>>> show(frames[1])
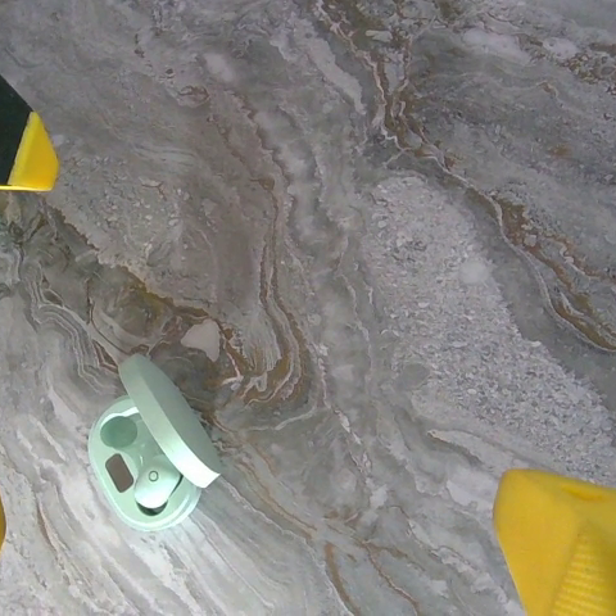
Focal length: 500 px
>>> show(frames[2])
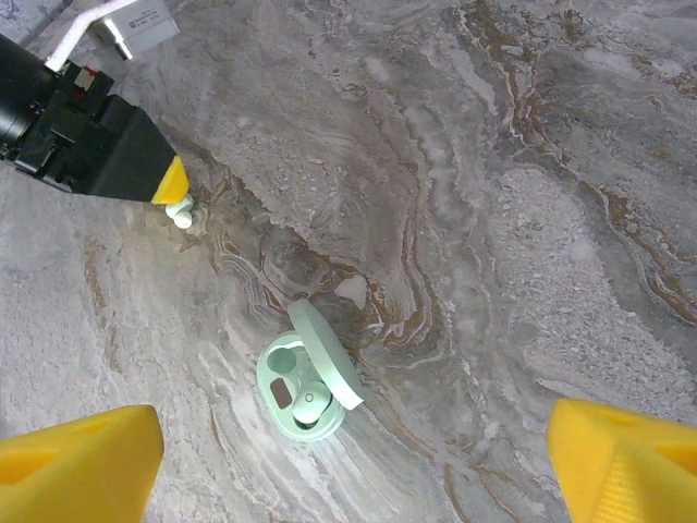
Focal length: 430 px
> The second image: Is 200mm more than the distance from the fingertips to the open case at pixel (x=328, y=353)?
yes
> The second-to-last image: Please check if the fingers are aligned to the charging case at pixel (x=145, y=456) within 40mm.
no
